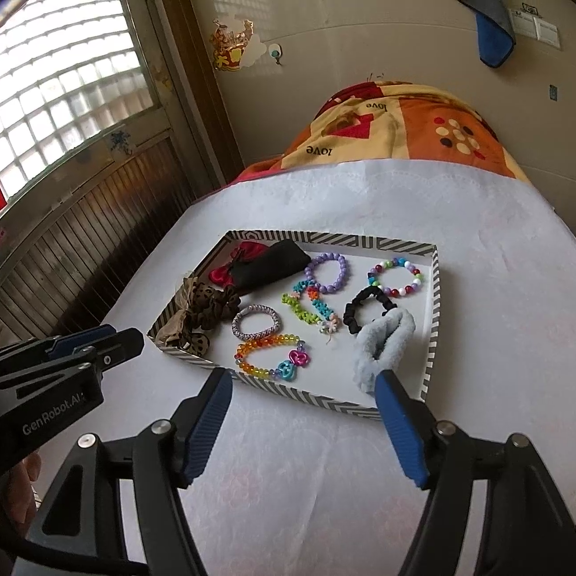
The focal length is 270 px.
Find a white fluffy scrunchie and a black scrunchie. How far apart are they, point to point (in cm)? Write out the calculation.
White fluffy scrunchie: pixel (380, 343), depth ≈ 23.8 cm
Black scrunchie: pixel (373, 290), depth ≈ 31.7 cm
Offset across the image ≈ 5.3 cm
Depth offset = 31.7 - 23.8 = 7.9 cm
Total distance = √(offset across the image² + depth offset²) = √(5.3² + 7.9²) = 9.5 cm
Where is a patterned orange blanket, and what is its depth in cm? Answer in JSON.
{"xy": [368, 121], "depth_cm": 52.2}
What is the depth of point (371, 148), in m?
0.456
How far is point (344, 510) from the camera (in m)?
0.179
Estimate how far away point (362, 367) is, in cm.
22.2
